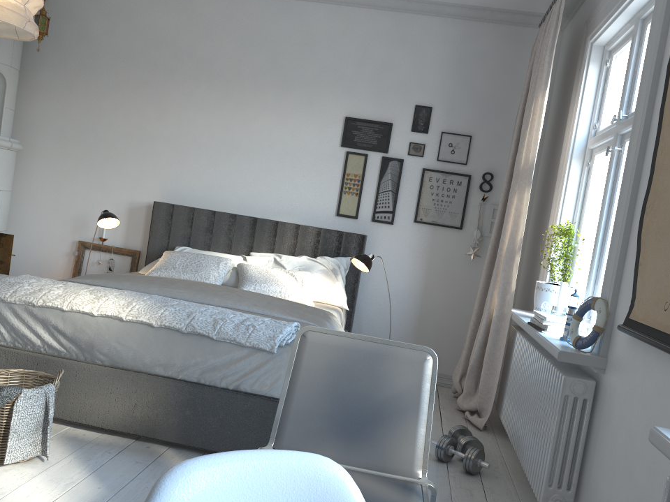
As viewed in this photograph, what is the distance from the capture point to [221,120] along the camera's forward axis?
491 centimetres

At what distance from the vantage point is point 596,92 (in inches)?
140

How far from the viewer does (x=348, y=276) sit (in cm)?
464

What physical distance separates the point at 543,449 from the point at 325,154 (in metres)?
2.90

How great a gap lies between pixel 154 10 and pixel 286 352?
3484 millimetres

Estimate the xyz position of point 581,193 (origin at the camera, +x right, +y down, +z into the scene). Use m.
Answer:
(1.42, -0.33, 3.56)

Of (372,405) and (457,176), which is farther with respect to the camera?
(457,176)

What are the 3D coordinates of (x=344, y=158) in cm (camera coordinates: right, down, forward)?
(7, -72, 479)

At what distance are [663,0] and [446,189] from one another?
238 cm

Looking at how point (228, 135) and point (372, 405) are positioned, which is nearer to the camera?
point (372, 405)

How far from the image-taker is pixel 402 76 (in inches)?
186

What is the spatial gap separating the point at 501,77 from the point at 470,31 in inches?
16.5

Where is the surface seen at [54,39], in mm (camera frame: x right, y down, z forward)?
(-2278, -1721, 5072)

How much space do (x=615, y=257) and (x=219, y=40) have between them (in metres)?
3.59

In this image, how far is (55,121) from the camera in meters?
5.09

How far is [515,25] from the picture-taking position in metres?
4.59

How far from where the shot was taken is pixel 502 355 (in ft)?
11.9

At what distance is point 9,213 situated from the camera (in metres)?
5.17

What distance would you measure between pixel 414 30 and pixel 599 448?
340 cm

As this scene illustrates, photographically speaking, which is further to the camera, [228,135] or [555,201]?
[228,135]

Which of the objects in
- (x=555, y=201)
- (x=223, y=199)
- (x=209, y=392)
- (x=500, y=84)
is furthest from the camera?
(x=223, y=199)

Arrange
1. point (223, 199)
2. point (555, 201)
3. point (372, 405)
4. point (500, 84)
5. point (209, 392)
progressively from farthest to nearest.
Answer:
point (223, 199), point (500, 84), point (555, 201), point (209, 392), point (372, 405)

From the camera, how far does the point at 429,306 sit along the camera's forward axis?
4.73 m
